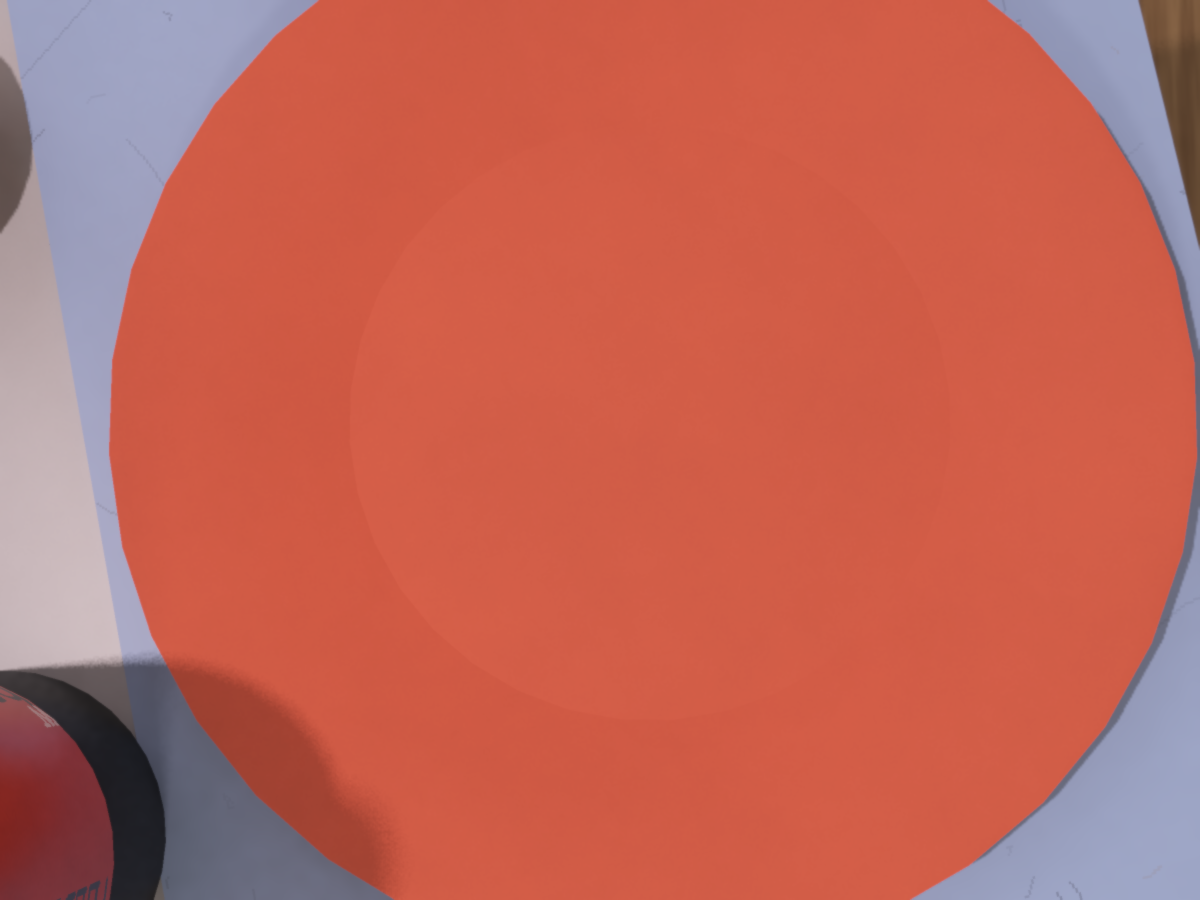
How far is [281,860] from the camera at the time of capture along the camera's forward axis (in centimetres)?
40.2

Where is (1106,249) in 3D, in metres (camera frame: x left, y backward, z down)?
(-0.112, -0.394, -0.044)

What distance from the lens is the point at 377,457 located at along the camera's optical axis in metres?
0.407

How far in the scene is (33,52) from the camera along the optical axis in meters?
0.423

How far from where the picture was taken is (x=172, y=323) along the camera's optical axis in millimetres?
398

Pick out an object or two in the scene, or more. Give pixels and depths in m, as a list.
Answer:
- plate (653, 440): 0.406 m

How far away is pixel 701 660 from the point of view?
1.313ft

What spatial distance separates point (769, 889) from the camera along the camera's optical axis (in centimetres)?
38.2

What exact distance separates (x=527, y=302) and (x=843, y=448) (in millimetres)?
79

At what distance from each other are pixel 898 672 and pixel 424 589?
0.108 metres

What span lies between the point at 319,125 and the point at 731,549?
13.4cm

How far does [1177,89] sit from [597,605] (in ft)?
2.485

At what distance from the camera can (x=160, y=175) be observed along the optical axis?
0.419 m

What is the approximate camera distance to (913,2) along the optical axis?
40.0 centimetres

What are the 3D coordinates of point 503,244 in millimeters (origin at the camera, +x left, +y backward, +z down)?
(22, -411, -47)
